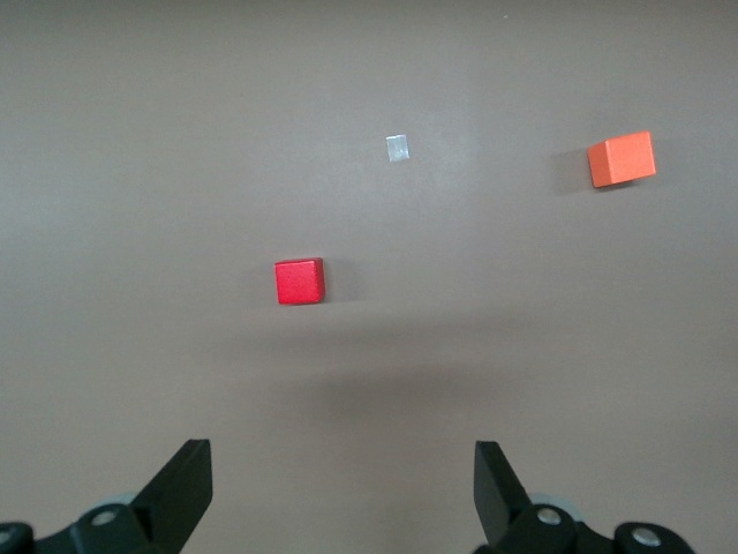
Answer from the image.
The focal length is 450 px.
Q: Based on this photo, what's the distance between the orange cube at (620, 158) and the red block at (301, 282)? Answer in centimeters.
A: 39 cm
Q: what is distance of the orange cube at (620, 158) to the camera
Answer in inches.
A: 20 in
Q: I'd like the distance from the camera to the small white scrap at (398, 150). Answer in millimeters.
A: 550 mm
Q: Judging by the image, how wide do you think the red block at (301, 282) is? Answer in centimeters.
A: 5 cm
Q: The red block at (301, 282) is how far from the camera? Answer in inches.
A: 21 in
